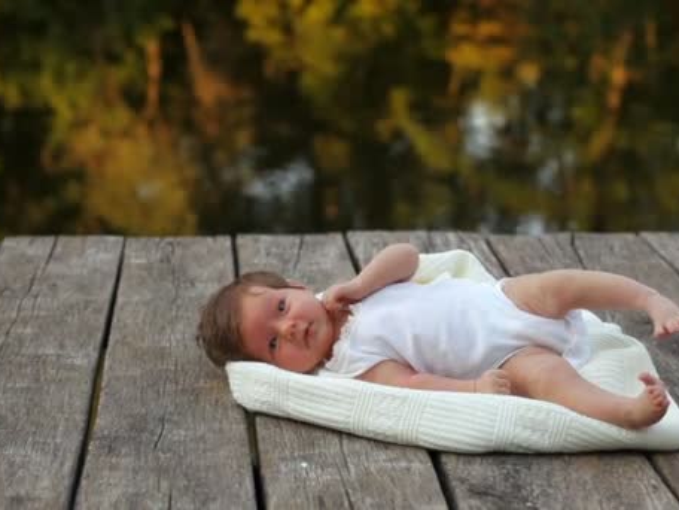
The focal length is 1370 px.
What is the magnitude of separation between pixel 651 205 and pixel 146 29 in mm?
4876

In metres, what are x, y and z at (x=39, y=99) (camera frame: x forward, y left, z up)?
(9.40, 2.07, 1.07)

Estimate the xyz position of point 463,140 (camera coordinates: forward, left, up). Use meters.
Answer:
(9.02, -0.82, 0.75)

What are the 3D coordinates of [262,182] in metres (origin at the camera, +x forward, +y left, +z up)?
(8.31, 0.47, 0.44)

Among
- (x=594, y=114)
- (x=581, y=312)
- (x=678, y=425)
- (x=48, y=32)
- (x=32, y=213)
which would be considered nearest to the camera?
(x=678, y=425)

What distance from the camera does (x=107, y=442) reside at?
93.6 inches

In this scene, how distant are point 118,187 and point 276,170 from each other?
1.00 m

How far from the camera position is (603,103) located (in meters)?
9.63

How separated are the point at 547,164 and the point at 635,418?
6.59m

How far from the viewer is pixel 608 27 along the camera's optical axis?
36.7ft

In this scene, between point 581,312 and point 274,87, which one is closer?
point 581,312

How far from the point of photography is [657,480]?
2.23m

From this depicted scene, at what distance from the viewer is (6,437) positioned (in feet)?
7.83

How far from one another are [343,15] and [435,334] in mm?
9346

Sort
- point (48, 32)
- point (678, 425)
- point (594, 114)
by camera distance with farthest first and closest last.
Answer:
1. point (48, 32)
2. point (594, 114)
3. point (678, 425)

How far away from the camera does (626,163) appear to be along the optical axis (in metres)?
8.71

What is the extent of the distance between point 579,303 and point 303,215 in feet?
17.6

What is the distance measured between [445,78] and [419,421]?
810 cm

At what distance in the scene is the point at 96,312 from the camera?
10.2ft

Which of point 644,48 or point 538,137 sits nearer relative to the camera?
point 538,137

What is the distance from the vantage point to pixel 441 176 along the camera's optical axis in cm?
841

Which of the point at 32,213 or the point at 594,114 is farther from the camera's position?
the point at 594,114

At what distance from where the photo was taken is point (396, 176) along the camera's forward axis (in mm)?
8438
